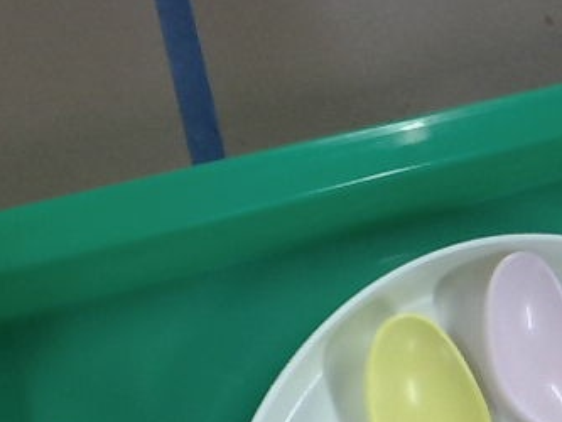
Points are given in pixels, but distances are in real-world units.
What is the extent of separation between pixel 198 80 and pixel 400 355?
0.10 m

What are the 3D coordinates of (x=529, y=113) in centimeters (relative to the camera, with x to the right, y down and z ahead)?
(6.5, -2.5, 21.5)

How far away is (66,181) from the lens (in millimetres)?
236

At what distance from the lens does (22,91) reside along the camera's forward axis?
241 mm

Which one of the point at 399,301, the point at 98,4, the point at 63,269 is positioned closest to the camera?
the point at 63,269

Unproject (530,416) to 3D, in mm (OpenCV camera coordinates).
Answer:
(65, 53, 215)

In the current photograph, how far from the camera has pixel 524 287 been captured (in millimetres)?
218

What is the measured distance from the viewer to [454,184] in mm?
227

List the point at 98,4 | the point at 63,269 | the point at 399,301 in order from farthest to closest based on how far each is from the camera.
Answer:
the point at 98,4 → the point at 399,301 → the point at 63,269

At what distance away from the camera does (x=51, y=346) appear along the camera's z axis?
0.22 meters

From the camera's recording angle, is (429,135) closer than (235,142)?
Yes

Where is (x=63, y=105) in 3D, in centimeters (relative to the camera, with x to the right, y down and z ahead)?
(-6.4, -3.1, 24.2)

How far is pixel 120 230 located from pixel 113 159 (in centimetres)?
4.8

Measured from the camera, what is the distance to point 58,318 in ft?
0.72

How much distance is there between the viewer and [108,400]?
0.22m

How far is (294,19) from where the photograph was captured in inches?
9.90

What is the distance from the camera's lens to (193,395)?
0.23 m

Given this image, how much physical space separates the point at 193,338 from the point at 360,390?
4.8cm

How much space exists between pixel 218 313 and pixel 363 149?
6.2 centimetres

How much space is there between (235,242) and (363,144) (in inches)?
1.67

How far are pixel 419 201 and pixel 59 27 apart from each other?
0.387 ft

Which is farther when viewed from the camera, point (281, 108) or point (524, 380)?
point (281, 108)
